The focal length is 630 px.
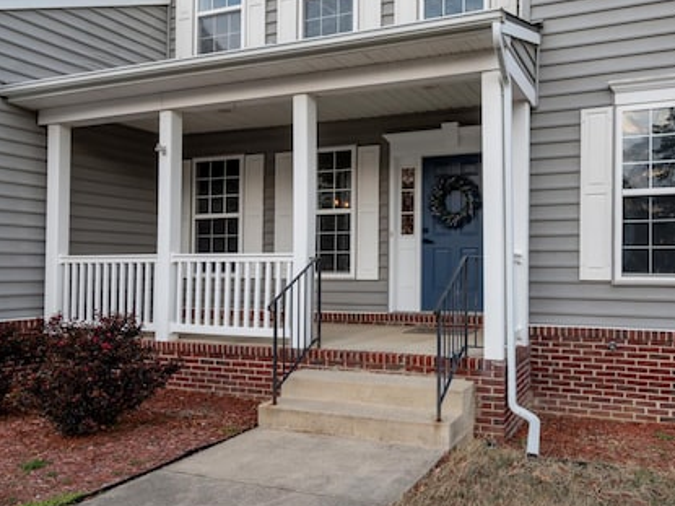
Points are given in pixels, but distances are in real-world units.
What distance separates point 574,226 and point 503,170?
4.01ft

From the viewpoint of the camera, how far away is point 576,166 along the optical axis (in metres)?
5.62

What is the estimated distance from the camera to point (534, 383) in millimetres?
5795

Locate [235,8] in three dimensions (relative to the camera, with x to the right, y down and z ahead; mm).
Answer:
(-1351, -3253, 8449)

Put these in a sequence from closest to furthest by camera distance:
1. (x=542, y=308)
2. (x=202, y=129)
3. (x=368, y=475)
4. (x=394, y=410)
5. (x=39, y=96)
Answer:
(x=368, y=475), (x=394, y=410), (x=542, y=308), (x=39, y=96), (x=202, y=129)

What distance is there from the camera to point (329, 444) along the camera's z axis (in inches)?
182

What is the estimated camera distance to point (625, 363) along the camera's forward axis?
5.42m

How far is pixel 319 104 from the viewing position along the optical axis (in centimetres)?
693

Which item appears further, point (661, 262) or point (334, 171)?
point (334, 171)

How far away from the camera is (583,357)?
5.59m

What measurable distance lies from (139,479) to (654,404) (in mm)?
4138

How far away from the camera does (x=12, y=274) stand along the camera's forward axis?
7178mm

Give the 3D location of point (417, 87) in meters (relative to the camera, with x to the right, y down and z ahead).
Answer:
(0.73, -1.52, 5.69)

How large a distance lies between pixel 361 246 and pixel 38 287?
364 centimetres

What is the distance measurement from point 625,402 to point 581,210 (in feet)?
5.73

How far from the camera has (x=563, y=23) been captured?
5715 millimetres

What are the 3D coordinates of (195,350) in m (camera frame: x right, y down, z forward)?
(-1.35, 0.94, 6.34)

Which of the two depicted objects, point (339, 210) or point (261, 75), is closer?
point (261, 75)

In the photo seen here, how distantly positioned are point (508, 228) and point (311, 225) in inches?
74.3

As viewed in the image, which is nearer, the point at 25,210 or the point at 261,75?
the point at 261,75

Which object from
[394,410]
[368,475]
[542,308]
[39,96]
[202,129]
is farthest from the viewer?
[202,129]

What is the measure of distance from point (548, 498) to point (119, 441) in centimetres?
311

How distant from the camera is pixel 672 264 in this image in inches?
208
